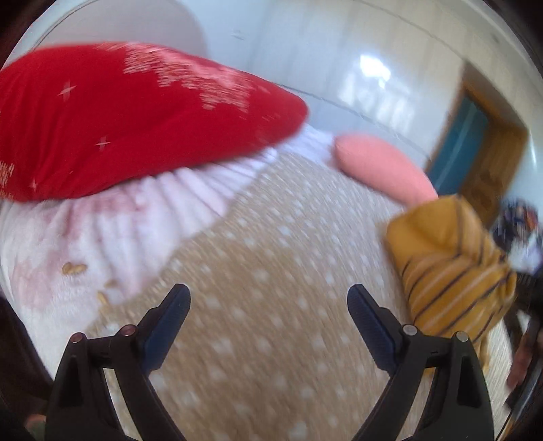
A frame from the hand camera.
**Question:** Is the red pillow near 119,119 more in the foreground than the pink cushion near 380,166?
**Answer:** Yep

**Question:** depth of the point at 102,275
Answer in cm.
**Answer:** 15.8 centimetres

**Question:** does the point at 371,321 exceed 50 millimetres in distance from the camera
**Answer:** Yep

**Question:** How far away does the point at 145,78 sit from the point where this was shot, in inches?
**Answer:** 7.4 inches

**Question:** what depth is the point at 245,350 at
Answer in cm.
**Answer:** 15.6 centimetres

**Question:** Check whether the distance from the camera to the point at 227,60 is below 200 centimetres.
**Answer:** Yep

